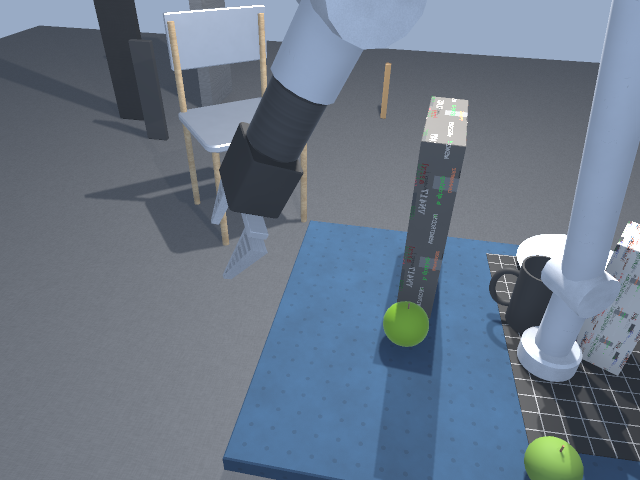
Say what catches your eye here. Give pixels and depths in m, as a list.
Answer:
- mug (524, 294): 0.726 m

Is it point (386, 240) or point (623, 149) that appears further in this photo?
point (386, 240)

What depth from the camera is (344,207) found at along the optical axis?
7.681 feet

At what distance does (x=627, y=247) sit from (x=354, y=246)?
1.515ft

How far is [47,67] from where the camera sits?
4068 mm

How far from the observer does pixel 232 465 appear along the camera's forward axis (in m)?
0.591

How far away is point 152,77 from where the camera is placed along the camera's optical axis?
2707mm

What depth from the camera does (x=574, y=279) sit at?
0.600 metres

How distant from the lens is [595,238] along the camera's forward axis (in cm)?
55.0

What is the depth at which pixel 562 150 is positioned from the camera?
2919 mm

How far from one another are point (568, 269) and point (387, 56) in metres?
4.332

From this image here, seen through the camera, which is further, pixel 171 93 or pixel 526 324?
pixel 171 93

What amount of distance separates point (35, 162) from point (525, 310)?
107.95 inches

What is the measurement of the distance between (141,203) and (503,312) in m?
1.951

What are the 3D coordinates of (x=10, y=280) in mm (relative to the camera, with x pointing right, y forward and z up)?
(-1190, 1861, -156)

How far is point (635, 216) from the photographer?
7.627 ft

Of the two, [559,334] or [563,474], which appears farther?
[559,334]

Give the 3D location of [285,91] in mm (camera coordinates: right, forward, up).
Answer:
(-22, 310, 95)
